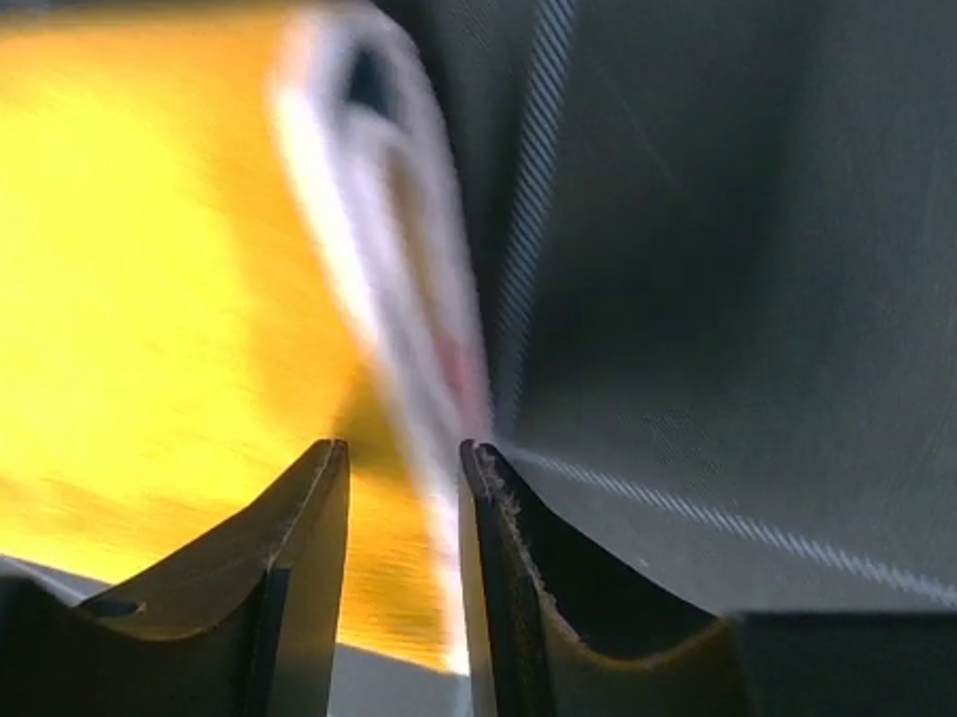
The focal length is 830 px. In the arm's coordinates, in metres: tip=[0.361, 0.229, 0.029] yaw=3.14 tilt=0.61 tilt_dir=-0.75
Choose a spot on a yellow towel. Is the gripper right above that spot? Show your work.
Yellow towel: pixel (75, 261)
Spot straight below the gripper: (399, 462)
Gap right in the image: about -0.070 m
Gap up in the image: about 0.027 m
Image right, in the arm's axes = (cos(yaw), sin(yaw)) = (cos(3.14), sin(3.14)) = (-1.000, 0.002)
Image up, in the arm's axes = (-sin(yaw), cos(yaw)) = (-0.002, -1.000)
Move = gap right * image right + gap up * image up = -0.070 * (-1.000, 0.002) + 0.027 * (-0.002, -1.000) = (0.070, -0.027) m
Goal = tip + move = (0.361, 0.229) + (0.070, -0.027) = (0.431, 0.202) m
Distance to move = sqrt(0.070^2 + (-0.027)^2) = 0.075 m
Lined up (within 0.02 m)? 0.075 >= 0.02, so no
